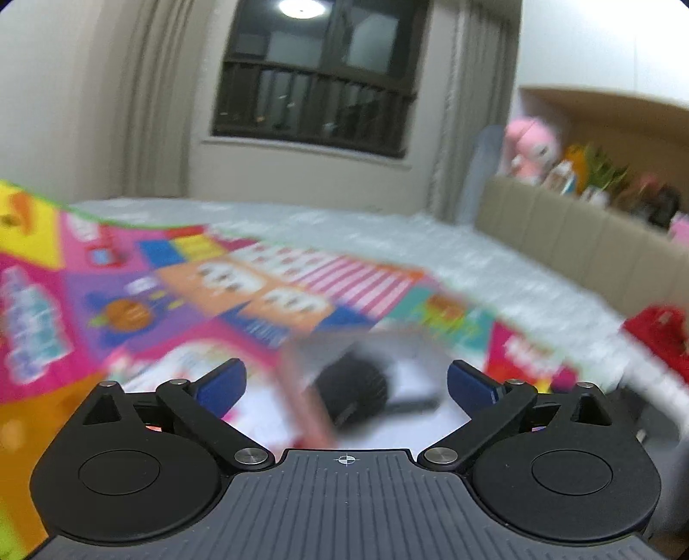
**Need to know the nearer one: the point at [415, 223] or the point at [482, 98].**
the point at [415, 223]

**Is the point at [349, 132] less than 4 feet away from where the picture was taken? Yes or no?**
no

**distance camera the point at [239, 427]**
about 0.9 feet

